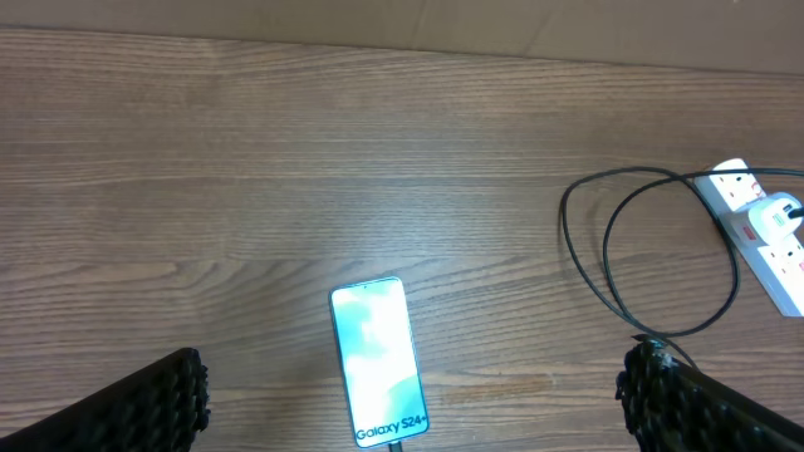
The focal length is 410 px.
Seen from the wrist camera, the phone at (369,305) is offset from the fingertips by 0.03 m to the left.
Only counting the approach direction, the phone at (369,305) is forward of the fingertip plane by 0.27 m.
